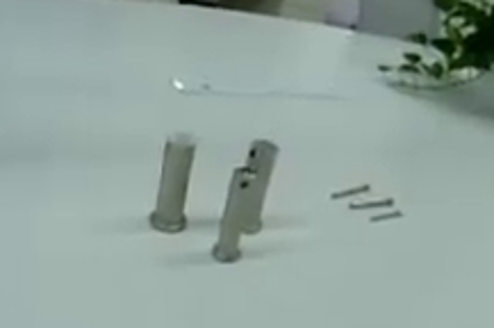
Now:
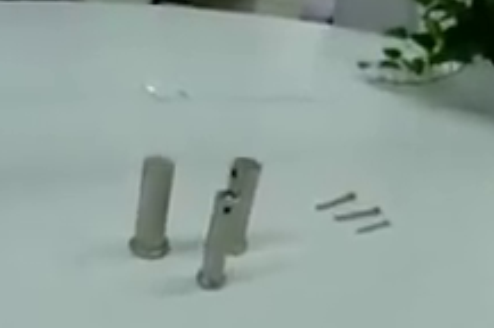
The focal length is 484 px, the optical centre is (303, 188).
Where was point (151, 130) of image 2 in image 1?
[173, 116]
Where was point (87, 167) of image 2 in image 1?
[110, 149]
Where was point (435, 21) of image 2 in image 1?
[455, 28]
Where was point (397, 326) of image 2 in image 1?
[405, 310]
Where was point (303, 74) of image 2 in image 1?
[324, 74]
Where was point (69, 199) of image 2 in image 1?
[92, 176]
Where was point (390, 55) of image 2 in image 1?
[410, 60]
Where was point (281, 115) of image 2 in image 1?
[300, 110]
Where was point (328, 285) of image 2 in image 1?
[340, 268]
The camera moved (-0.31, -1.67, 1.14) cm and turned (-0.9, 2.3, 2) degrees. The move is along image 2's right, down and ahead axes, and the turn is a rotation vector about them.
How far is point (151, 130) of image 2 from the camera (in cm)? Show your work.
In image 1: (173, 116)
Lens distortion: too large to triangulate
Depth ≈ 46.3 cm
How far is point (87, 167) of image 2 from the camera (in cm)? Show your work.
In image 1: (110, 149)
Lens distortion: too large to triangulate
Depth ≈ 37.3 cm
